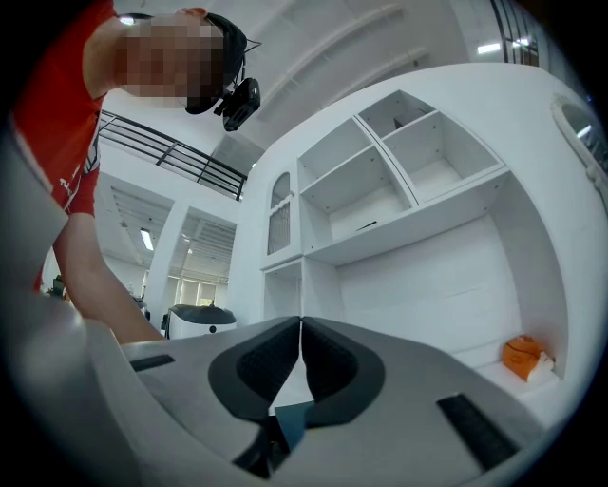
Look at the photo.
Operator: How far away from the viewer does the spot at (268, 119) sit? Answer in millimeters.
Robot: 3148mm
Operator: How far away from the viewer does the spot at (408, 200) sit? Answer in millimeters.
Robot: 342mm
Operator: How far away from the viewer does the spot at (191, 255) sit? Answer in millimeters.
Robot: 3177mm
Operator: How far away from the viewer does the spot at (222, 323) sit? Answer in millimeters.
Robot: 876mm
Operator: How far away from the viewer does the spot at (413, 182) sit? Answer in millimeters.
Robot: 522mm
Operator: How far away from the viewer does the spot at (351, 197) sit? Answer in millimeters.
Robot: 685mm
